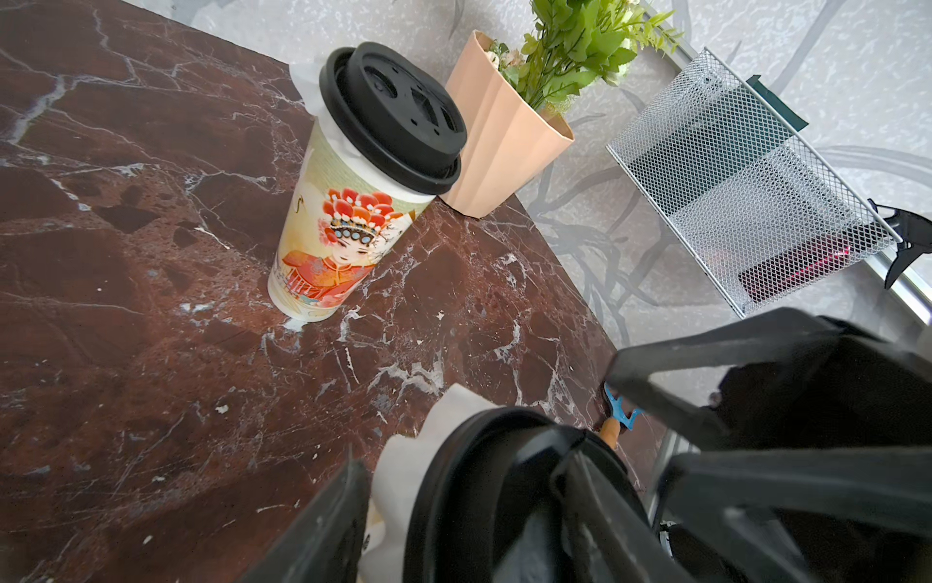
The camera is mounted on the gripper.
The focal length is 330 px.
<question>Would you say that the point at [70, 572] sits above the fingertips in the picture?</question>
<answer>No.</answer>
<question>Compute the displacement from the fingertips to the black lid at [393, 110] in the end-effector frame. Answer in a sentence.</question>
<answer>To land the fingertips on the black lid at [393, 110], translate the gripper 3.4 cm to the left, 8.9 cm up and 11.7 cm forward.</answer>
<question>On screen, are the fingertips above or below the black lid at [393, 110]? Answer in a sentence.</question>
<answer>In the shot, the fingertips are below the black lid at [393, 110].</answer>
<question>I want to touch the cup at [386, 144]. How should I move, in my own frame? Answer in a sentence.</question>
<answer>Getting the fingertips onto the cup requires moving 3.9 cm to the left, 7.5 cm up and 11.5 cm forward.</answer>
